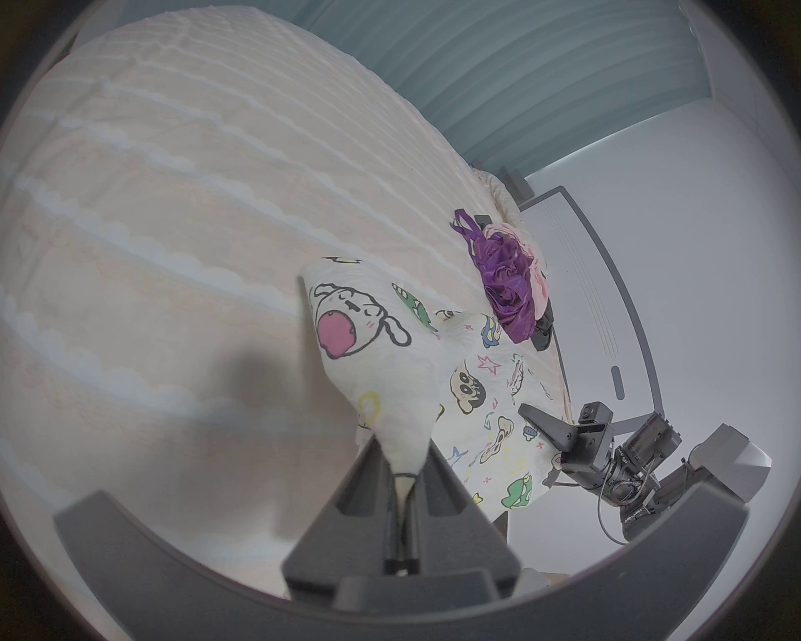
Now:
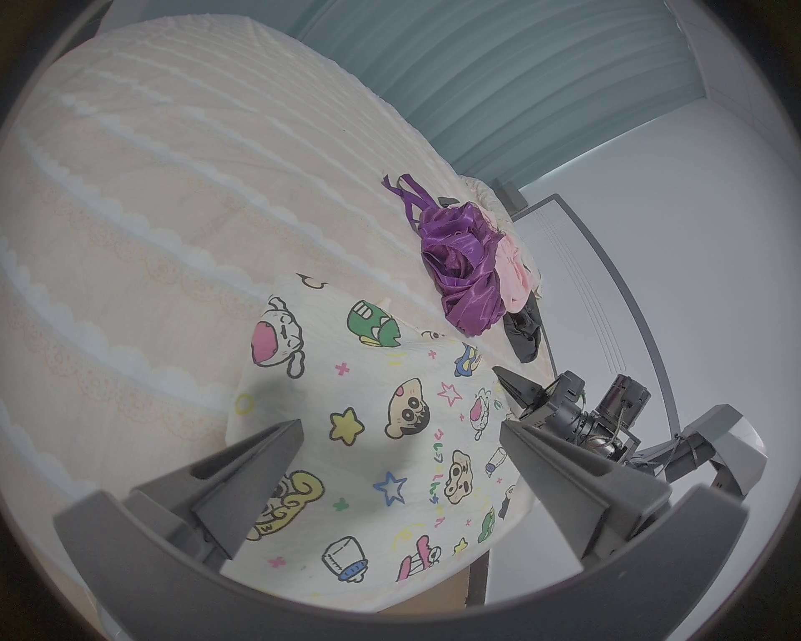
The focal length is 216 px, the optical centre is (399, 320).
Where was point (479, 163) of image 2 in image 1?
[488, 152]
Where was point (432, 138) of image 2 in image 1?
[447, 131]
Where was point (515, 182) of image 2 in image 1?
[521, 171]
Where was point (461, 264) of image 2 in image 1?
[512, 297]
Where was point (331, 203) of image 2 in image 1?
[442, 267]
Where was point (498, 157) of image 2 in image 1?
[506, 147]
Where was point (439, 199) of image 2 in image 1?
[476, 217]
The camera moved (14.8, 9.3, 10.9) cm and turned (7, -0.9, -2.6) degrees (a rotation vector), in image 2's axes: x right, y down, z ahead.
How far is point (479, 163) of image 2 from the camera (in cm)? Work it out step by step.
In image 1: (488, 152)
Lens distortion: too large to triangulate
Depth ≈ 127.3 cm
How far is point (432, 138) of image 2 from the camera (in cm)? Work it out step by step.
In image 1: (447, 131)
Lens distortion: too large to triangulate
Depth ≈ 109.5 cm
